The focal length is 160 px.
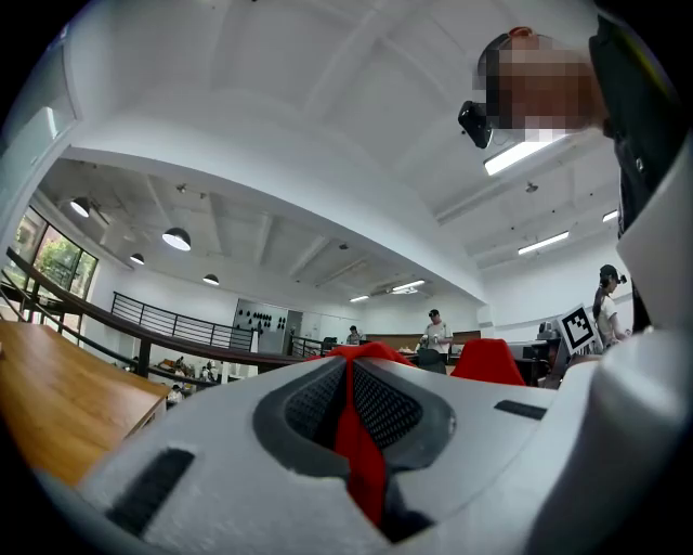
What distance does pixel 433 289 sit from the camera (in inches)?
220.94

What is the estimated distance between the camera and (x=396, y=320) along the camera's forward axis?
6273 millimetres

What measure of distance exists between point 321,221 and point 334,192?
445 millimetres

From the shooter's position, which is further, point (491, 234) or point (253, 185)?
point (491, 234)

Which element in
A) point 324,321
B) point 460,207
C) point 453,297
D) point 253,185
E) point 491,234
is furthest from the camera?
point 324,321

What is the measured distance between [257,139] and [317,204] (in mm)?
1073

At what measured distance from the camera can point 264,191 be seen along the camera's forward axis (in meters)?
1.23

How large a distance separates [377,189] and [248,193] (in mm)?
1777

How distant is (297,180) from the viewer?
1.47 metres

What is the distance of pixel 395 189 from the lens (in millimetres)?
2588

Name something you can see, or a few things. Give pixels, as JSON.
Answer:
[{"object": "red cloth", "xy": [352, 417]}]

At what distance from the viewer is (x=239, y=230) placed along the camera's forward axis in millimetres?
4429

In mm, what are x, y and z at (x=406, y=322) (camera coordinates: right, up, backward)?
(2273, -1748, -5972)

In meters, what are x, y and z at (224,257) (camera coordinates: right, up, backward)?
(-4.796, 0.771, -5.493)

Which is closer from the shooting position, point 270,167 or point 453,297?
point 270,167

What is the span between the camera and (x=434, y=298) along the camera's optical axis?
216.79 inches

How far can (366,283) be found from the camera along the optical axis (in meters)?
6.87

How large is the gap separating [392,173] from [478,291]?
375.0cm
